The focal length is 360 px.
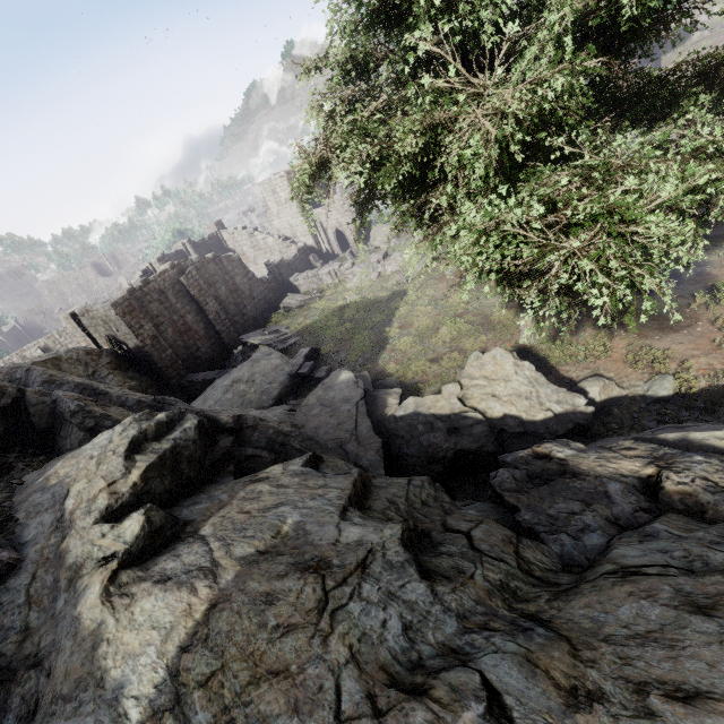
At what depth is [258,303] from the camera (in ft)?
101

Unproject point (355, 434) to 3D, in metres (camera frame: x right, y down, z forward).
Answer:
(-0.19, 2.20, 10.89)

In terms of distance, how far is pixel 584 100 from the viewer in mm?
6832

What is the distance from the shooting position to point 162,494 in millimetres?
5977

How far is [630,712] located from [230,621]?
9.46 ft

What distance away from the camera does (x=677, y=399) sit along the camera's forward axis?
30.5ft

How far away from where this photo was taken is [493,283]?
18.5 metres

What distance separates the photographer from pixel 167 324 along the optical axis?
77.2 ft

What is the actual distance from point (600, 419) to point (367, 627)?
9433mm

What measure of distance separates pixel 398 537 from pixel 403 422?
7053 millimetres

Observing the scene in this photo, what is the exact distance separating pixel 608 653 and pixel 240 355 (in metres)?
24.5

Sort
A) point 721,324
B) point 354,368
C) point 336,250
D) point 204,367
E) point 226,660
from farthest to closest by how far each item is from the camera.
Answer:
point 336,250 → point 204,367 → point 354,368 → point 721,324 → point 226,660

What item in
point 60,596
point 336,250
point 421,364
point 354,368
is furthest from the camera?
point 336,250

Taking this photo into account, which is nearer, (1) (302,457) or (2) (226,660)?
(2) (226,660)

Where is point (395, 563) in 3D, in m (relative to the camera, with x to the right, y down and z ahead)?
(0.31, 1.86, 3.34)

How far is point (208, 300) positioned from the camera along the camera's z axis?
84.9 feet

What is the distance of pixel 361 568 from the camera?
3.28m

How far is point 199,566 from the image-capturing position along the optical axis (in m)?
3.88

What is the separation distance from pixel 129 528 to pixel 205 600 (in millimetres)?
2004

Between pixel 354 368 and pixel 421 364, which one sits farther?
pixel 354 368

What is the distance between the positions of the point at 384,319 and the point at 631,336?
12.0m

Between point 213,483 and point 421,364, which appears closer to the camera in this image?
point 213,483

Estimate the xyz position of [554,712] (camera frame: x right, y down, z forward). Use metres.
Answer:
(1.16, 2.10, 2.17)
